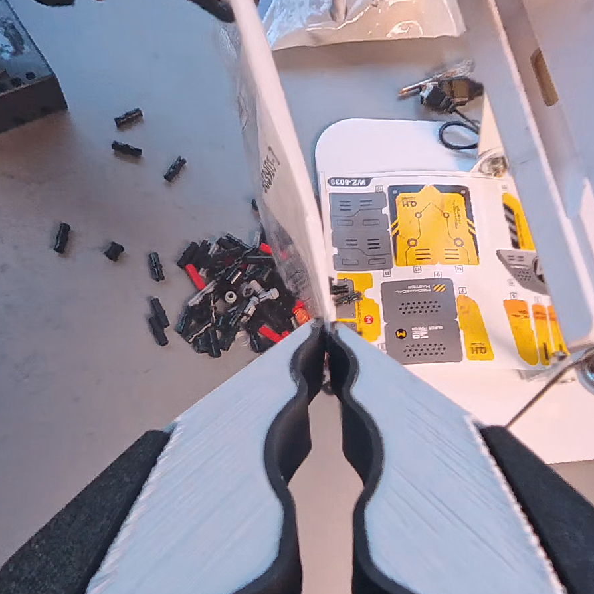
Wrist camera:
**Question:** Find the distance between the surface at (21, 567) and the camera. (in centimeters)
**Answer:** About 6.9 centimetres.

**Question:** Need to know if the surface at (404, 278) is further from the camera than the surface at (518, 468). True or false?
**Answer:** true

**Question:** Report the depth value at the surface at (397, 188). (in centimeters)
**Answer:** The camera is 33.9 centimetres from the surface at (397, 188).

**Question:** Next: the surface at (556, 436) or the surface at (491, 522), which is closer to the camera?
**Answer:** It's the surface at (491, 522).

